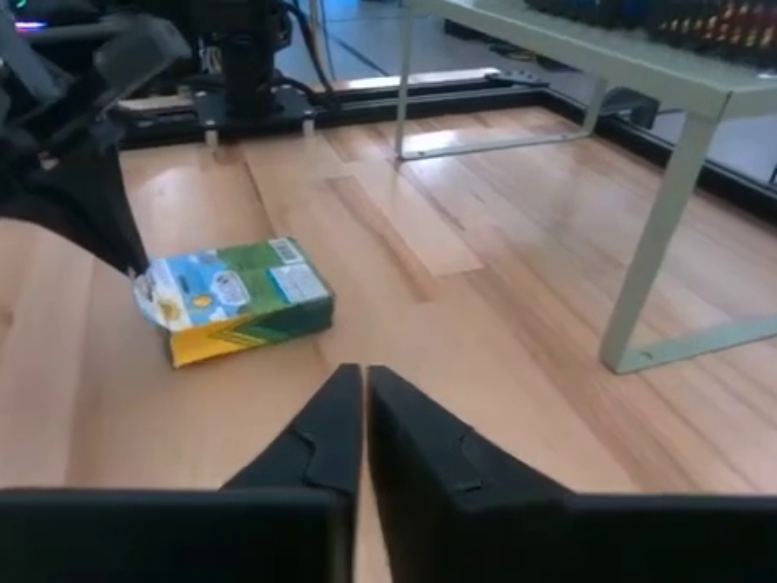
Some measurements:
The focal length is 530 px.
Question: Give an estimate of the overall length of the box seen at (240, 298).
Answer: 10.3cm

